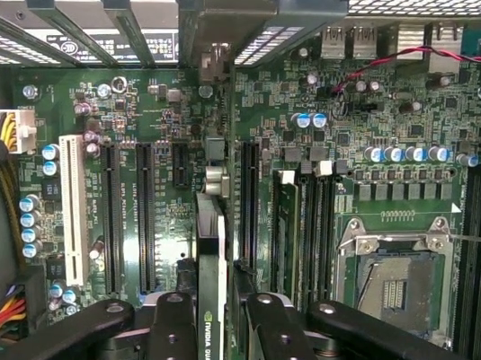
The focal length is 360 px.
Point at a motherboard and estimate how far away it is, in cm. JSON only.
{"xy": [336, 188], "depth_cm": 21.6}
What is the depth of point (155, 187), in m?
0.211
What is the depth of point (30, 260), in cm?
21.0
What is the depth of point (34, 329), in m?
0.195
